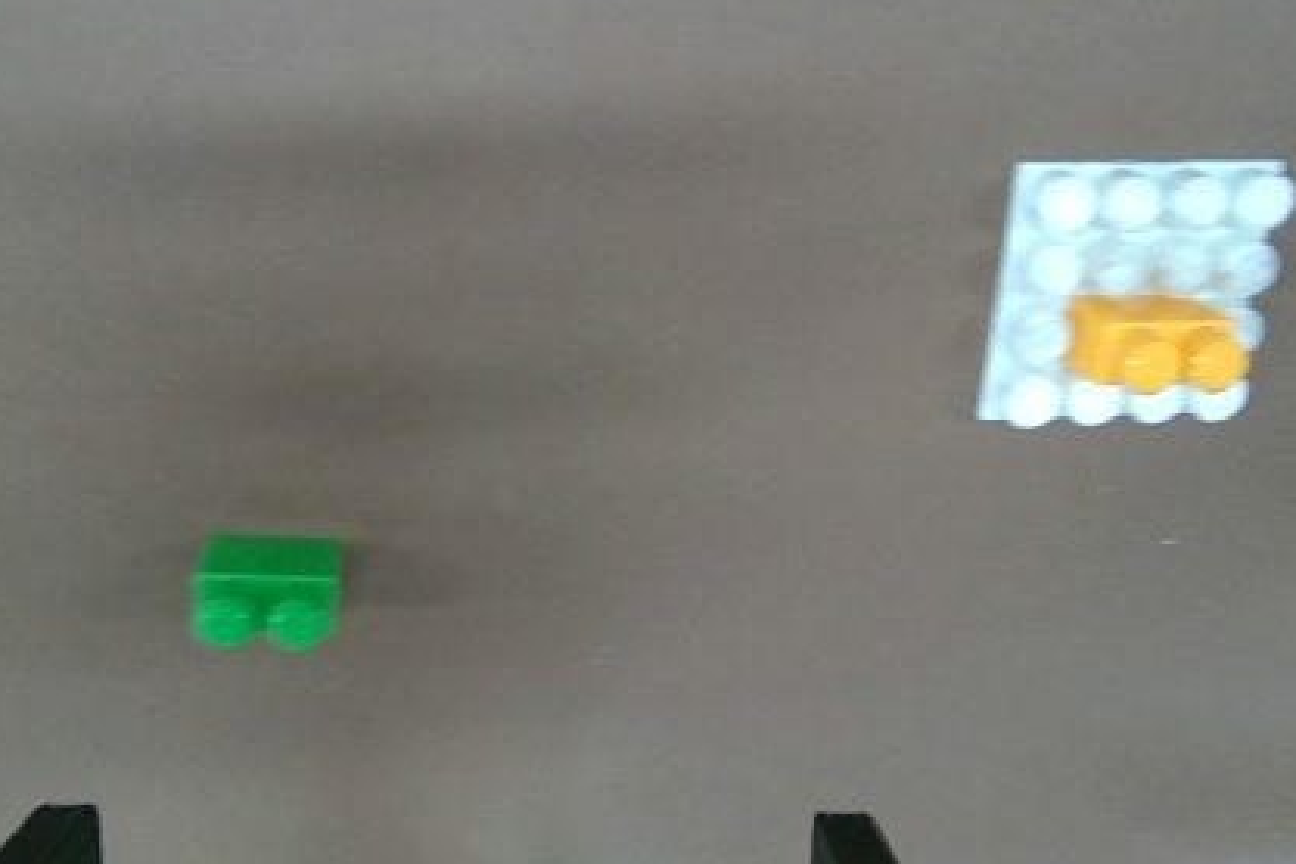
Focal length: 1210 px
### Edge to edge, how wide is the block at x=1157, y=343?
4.8 cm.

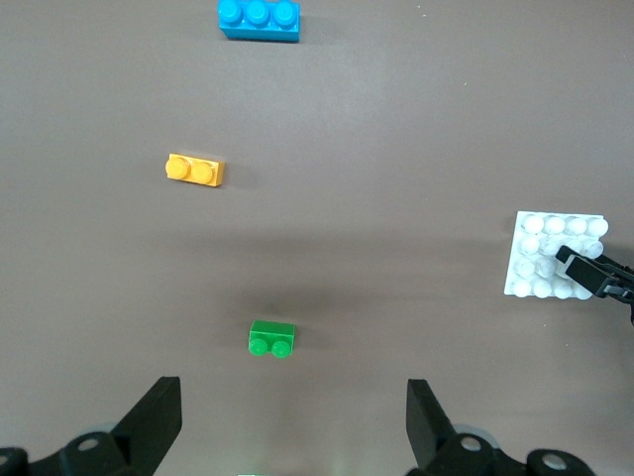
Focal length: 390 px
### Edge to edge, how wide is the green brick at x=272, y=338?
4.6 cm.

